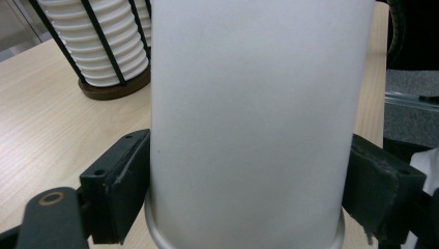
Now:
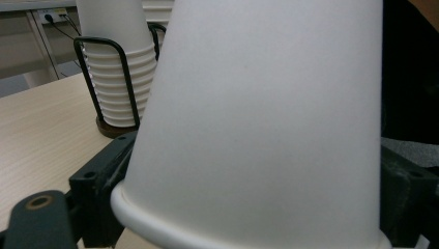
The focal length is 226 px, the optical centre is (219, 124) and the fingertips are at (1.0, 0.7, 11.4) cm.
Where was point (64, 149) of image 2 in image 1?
[50, 117]
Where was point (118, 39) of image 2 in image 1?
out of view
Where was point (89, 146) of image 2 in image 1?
[76, 111]
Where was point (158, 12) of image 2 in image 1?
out of view
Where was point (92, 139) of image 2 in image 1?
[78, 103]
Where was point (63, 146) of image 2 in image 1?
[48, 114]
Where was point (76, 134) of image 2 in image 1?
[60, 100]
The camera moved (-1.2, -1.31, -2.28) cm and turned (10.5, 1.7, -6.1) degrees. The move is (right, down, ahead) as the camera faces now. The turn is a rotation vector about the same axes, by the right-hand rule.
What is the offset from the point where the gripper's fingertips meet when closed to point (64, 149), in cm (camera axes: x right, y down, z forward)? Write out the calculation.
In image 1: (50, 117)
Lens distortion: small
Without the rotation = (50, 117) rotated by (-10.5, -1.7, 6.1) degrees = (38, 140)
Shift in x = 38 - 64 = -26 px
Pixels from centre = 38 - 219 = -181 px
Depth = (focal length * move right - pixels from centre * move ahead) / shift = (226 * (-1.2) - (-181) * (-2.28)) / (-26) = (-271.2 - 412.68) / (-26) = -683.88 / (-26) = 26.3 cm
Right of the camera: about -18.3 cm
Down from the camera: about 3.0 cm
From the fingertips = (right, down, depth) - fingertips = (-18.3, 3.0, 26.3) - (1.0, 0.7, 11.4) = (-19.3, 2.3, 14.9) cm
Between the fingers? no
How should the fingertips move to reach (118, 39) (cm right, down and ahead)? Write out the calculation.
In image 1: out of view, so can't triangulate
Depth by eye: about 23.3 cm
Right of the camera: about -10.6 cm
Down from the camera: about -8.8 cm
From the fingertips = (right, down, depth) - fingertips = (-10.6, -8.8, 23.3) - (1.0, 0.7, 11.4) = (-11.6, -9.5, 11.9) cm
Between the fingers? no
